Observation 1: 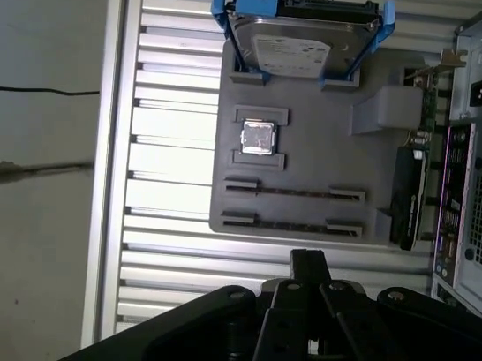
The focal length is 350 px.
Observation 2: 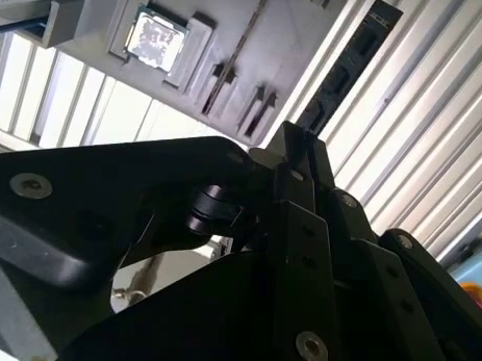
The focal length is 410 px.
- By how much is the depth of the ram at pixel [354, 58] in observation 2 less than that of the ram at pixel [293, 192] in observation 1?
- 22.7 centimeters
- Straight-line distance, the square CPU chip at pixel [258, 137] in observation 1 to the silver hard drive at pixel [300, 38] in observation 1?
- roughly 13.3 centimeters
